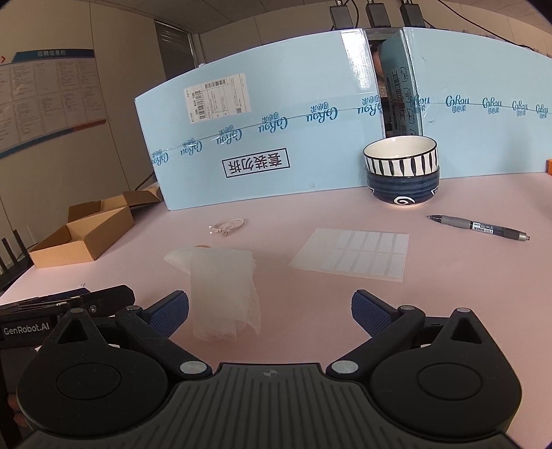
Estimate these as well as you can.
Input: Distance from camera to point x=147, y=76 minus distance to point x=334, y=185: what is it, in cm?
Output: 196.1 centimetres behind.
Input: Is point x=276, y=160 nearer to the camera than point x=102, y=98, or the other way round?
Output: Point x=276, y=160 is the nearer one.
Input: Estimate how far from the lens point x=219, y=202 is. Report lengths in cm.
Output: I'd estimate 52.1 centimetres.
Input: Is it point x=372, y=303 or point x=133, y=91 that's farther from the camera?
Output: Point x=133, y=91.
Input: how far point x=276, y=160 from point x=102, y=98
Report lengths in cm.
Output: Approximately 229.1 centimetres.
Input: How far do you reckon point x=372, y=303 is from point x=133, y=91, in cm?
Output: approx 299.2 centimetres
